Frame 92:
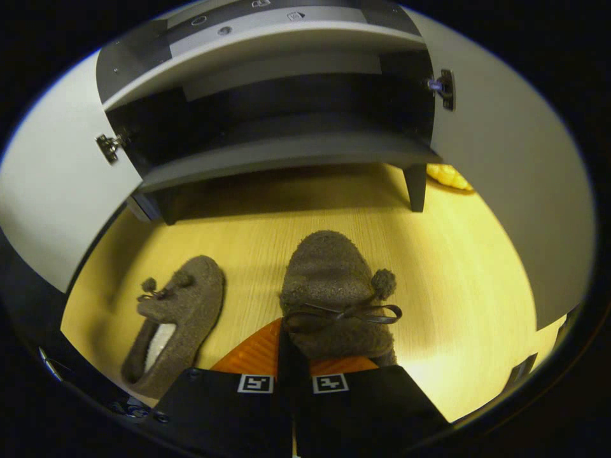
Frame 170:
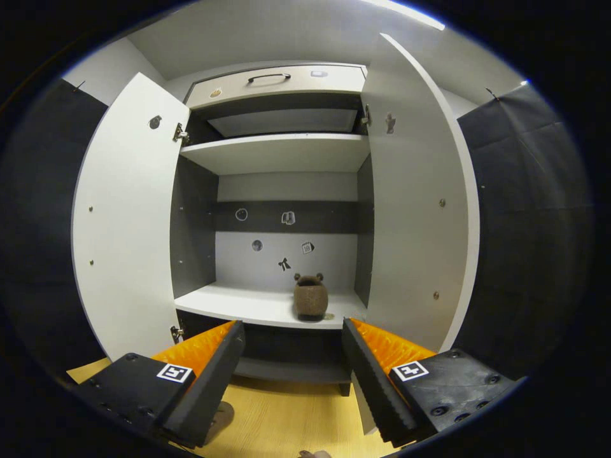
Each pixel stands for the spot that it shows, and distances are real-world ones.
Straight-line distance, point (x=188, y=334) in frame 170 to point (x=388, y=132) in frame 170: 71.7 centimetres.
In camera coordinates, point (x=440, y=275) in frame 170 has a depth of 15.9 centimetres.
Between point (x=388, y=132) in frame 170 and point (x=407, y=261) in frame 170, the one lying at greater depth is point (x=388, y=132) in frame 170.
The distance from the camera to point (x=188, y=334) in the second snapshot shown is 42.3 centimetres.
